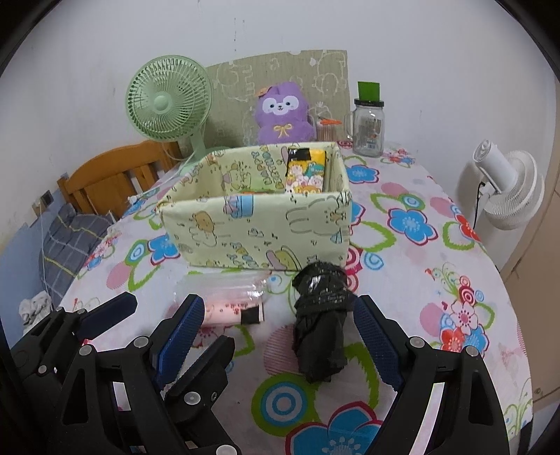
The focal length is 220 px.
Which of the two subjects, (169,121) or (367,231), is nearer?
(367,231)

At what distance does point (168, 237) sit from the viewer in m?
0.326

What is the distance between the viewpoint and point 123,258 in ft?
0.983

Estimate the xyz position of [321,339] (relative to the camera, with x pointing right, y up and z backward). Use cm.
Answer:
(3.3, -7.6, -15.0)

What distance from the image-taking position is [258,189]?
1.087 feet

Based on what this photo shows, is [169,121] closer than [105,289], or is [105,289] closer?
[105,289]

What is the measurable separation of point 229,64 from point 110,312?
0.644m

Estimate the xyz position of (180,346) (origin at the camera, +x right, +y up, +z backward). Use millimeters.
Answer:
(-44, -47, -80)

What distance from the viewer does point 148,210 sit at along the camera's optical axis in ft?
1.348

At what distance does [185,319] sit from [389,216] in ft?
0.978

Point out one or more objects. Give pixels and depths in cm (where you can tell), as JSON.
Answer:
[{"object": "white fan", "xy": [508, 189]}, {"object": "crumpled black bag", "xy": [320, 315], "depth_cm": 16.3}, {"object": "glass jar", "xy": [368, 126]}, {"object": "yellow-green cartoon-print fabric box", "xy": [259, 235], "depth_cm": 20.1}, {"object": "green desk fan", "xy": [172, 102], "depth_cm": 34.3}, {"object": "purple plush toy", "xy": [284, 112], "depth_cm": 45.1}]

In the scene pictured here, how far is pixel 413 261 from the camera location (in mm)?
222

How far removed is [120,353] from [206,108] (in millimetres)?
483

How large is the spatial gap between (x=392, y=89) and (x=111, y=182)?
1.112 metres

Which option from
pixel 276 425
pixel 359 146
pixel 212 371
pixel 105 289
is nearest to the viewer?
pixel 212 371

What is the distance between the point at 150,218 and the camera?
14.83 inches

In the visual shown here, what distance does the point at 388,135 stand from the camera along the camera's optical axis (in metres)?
0.532

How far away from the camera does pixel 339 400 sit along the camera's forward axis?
132mm
